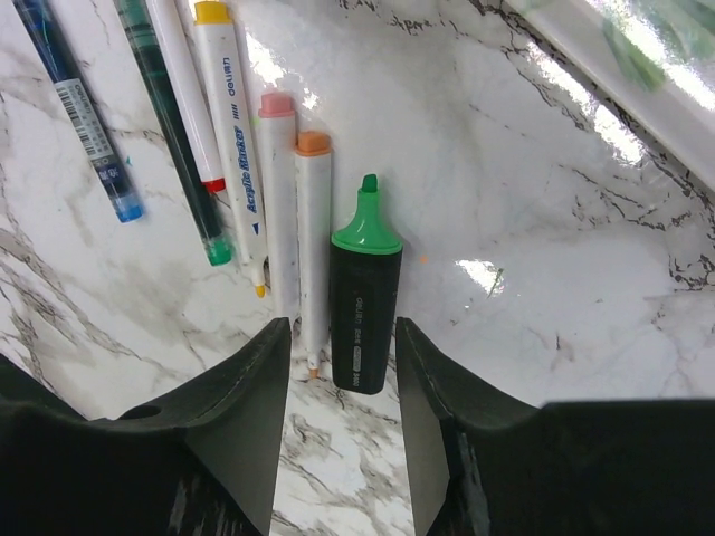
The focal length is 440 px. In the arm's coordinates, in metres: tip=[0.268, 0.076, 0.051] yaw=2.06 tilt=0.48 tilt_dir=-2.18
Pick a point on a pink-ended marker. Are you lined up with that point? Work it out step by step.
Pink-ended marker: pixel (276, 125)
Spot straight below the gripper: (358, 296)
Gap right in the picture ≈ -0.029 m
Gap up in the picture ≈ 0.062 m
Picture right, in the arm's axes = (cos(yaw), sin(yaw)) = (cos(2.06), sin(2.06)) = (-0.470, 0.883)
Picture up, in the arm's axes = (-sin(yaw), cos(yaw)) = (-0.883, -0.470)
Move = gap right × picture right + gap up × picture up = -0.029 × (-0.470, 0.883) + 0.062 × (-0.883, -0.470) = (-0.041, -0.055) m
Target = tip + move = (0.268, 0.076) + (-0.041, -0.055) = (0.227, 0.021) m
Length of the move = √((-0.041)² + (-0.055)²) = 0.069 m
Lined up (within 0.02 m)? 0.069 ≥ 0.02, so no
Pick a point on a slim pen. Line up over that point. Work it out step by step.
Slim pen: pixel (48, 53)
Spot straight below the gripper: (358, 296)
Gap right in the picture ≈ -0.119 m
Gap up in the picture ≈ 0.086 m
Picture right, in the arm's axes = (cos(yaw), sin(yaw)) = (cos(2.06), sin(2.06)) = (-0.470, 0.883)
Picture up, in the arm's axes = (-sin(yaw), cos(yaw)) = (-0.883, -0.470)
Move = gap right × picture right + gap up × picture up = -0.119 × (-0.470, 0.883) + 0.086 × (-0.883, -0.470) = (-0.020, -0.145) m
Target = tip + move = (0.268, 0.076) + (-0.020, -0.145) = (0.248, -0.069) m
Length of the move = √((-0.020)² + (-0.145)²) = 0.146 m
Already lined up (within 0.02 m)? 0.146 ≥ 0.02, so no
